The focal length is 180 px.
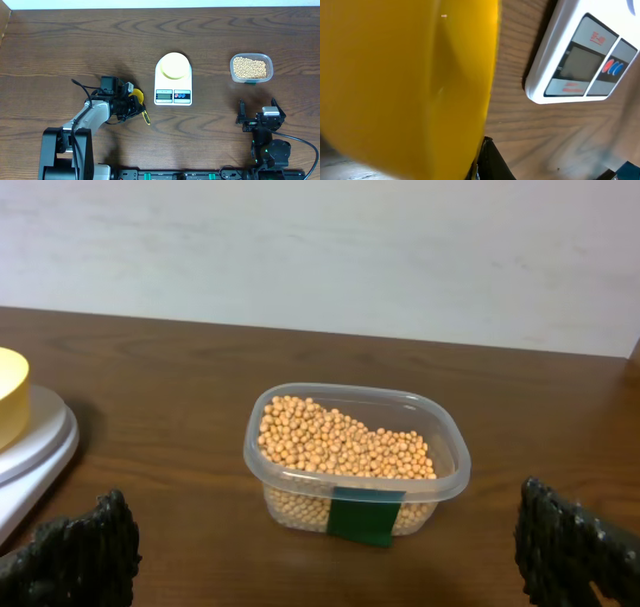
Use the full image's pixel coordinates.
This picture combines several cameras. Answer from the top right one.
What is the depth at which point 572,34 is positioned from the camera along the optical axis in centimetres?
10.3

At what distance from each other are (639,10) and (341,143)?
0.201m

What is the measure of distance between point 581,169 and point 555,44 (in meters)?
0.315

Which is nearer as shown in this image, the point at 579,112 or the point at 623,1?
the point at 623,1

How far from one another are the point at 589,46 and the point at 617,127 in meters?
0.365

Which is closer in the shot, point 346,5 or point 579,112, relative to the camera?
point 346,5

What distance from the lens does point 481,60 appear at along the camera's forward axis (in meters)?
0.091

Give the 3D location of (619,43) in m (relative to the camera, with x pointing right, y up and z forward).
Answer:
(0.116, 0.039, 0.149)

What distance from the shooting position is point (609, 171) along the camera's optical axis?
538 mm

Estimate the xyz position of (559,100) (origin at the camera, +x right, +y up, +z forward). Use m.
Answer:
(0.061, -0.008, 0.138)

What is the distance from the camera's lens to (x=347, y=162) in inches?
2.95

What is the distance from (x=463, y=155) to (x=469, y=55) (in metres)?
0.045

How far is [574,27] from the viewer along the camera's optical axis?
10.1 centimetres

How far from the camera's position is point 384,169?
0.281 ft

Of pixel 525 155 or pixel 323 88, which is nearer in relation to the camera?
pixel 323 88

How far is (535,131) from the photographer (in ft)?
0.544

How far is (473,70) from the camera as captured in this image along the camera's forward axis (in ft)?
0.296
